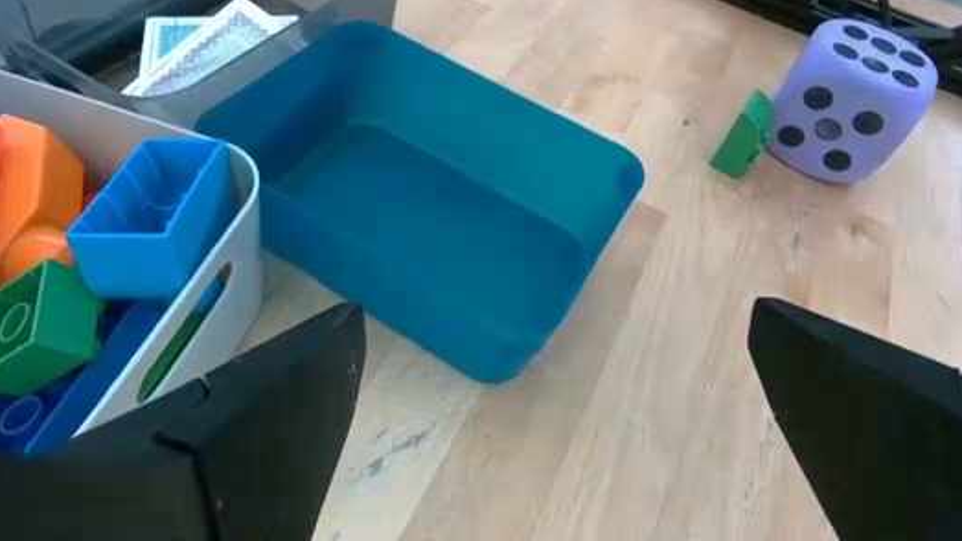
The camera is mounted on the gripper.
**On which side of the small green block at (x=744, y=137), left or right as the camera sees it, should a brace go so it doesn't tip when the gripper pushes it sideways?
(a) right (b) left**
(a)

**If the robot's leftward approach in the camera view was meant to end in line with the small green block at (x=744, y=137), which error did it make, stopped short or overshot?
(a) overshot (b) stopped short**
(a)

